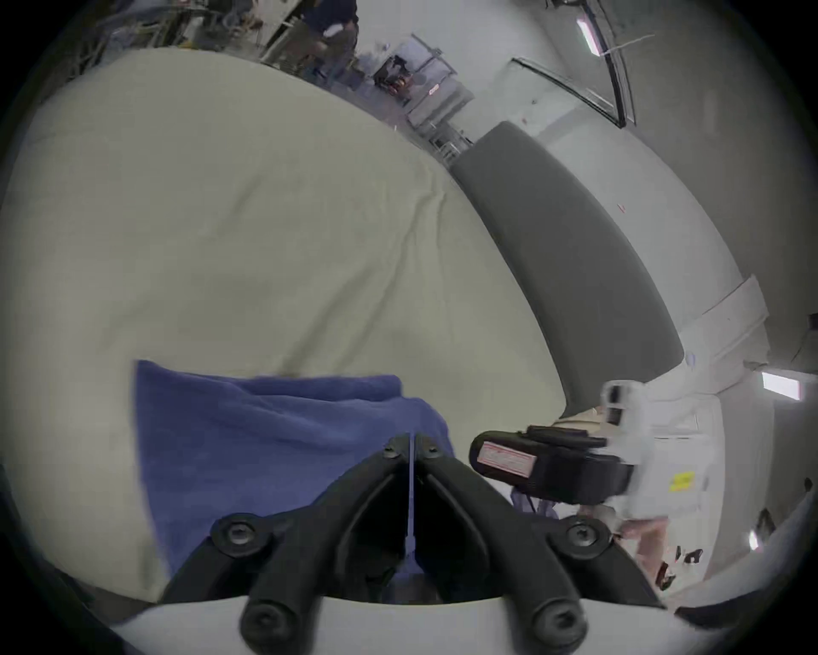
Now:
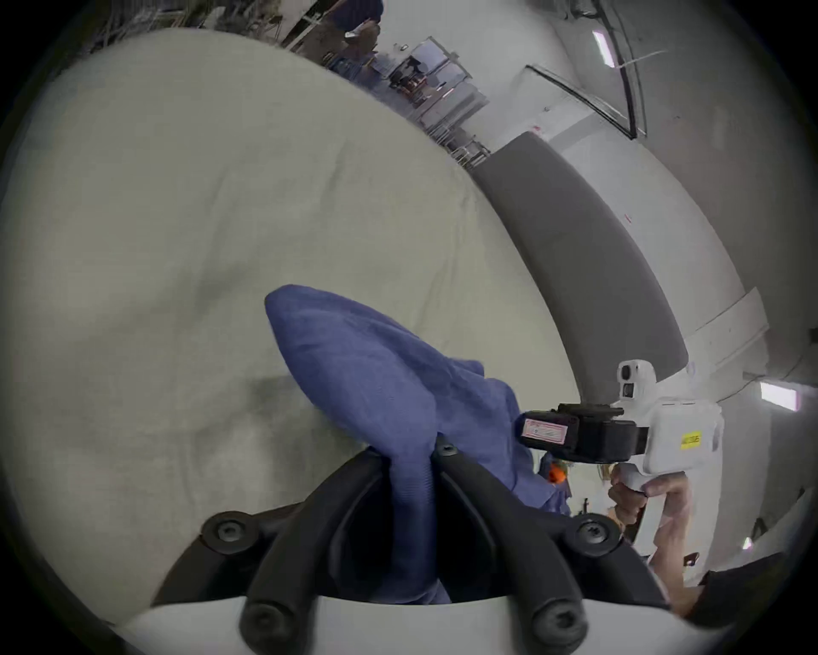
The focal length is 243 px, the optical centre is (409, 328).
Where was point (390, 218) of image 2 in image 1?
[314, 225]
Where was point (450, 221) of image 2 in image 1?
[401, 219]
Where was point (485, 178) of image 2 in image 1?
[463, 171]
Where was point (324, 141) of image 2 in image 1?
[257, 154]
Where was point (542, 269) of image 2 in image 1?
[522, 263]
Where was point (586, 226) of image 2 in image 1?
[568, 214]
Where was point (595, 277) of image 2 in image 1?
[578, 268]
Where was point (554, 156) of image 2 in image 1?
[533, 145]
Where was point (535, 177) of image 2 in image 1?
[513, 167]
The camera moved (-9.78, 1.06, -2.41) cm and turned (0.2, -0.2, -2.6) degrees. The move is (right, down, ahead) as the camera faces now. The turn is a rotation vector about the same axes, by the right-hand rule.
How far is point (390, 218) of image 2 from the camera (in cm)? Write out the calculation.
Same point in image 1: (314, 225)
Lens distortion: too large to triangulate
Depth ~ 32.9 cm
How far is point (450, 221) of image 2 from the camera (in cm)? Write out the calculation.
Same point in image 1: (401, 219)
Lens distortion: too large to triangulate
Depth ~ 51.7 cm
